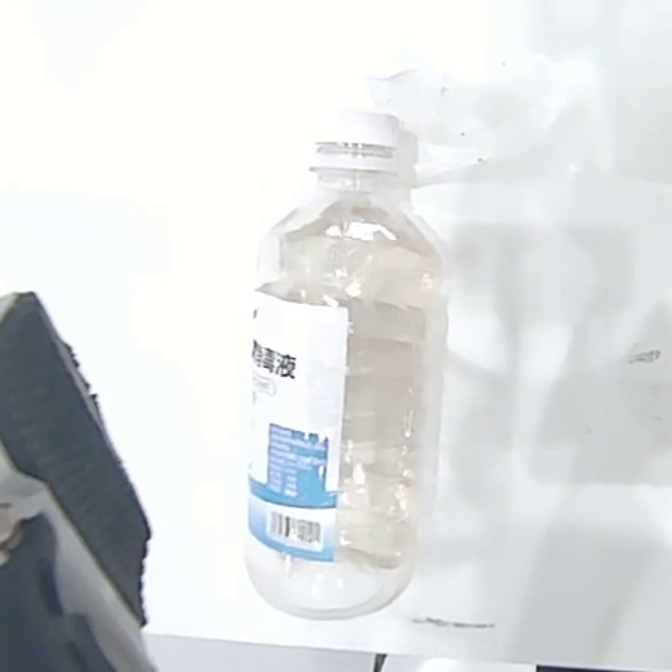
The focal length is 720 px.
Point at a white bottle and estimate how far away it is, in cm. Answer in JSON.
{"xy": [346, 319], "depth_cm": 23.4}
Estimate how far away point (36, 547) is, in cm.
7.7
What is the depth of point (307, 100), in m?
0.287
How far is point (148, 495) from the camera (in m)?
0.314
